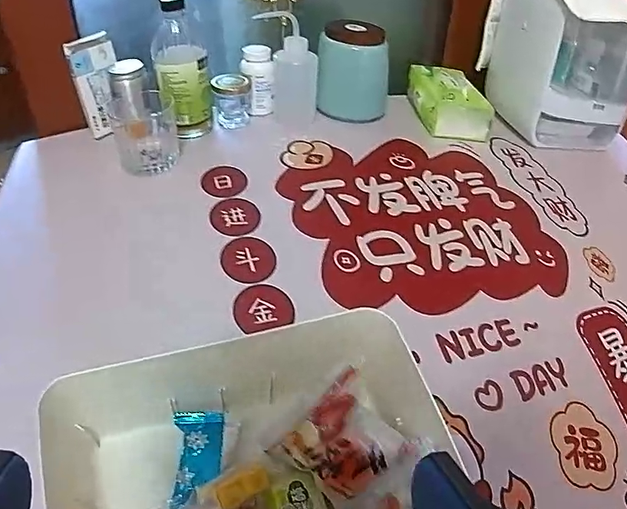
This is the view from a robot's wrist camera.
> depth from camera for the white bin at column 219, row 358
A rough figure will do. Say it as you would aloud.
Thirty centimetres.
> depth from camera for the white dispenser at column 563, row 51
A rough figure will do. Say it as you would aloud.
Fifty-nine centimetres.
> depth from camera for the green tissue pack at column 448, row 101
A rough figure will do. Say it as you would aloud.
Sixty-four centimetres.
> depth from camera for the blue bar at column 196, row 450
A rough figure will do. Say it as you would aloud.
Thirty centimetres.
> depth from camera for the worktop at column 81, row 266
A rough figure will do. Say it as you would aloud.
Forty-four centimetres.
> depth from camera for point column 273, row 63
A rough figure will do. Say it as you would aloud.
Sixty centimetres.
